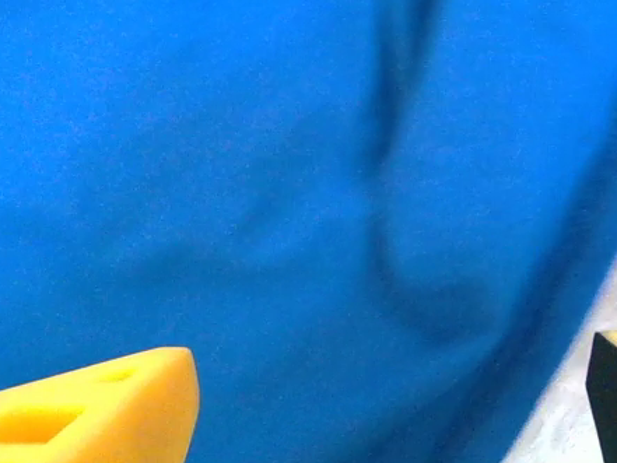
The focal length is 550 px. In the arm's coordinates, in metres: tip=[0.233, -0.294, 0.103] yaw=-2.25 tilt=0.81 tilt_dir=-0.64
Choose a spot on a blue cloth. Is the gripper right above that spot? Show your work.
Blue cloth: pixel (293, 101)
Spot straight below the gripper: (405, 361)
Offset right in the image ≈ -0.038 m
Offset up in the image ≈ 0.089 m
Image right, in the arm's axes = (cos(yaw), sin(yaw)) = (cos(-2.25), sin(-2.25)) = (-0.628, -0.778)
Image up, in the arm's axes = (-sin(yaw), cos(yaw)) = (0.778, -0.628)
Move = offset right · image right + offset up · image up = -0.038 · (-0.628, -0.778) + 0.089 · (0.778, -0.628) = (0.093, -0.026) m
New position = tip + move = (0.233, -0.294) + (0.093, -0.026) = (0.326, -0.320) m
Length of the move = √(0.093² + (-0.026)²) = 0.097 m
Lined up (within 0.02 m)? 0.097 ≥ 0.02, so no
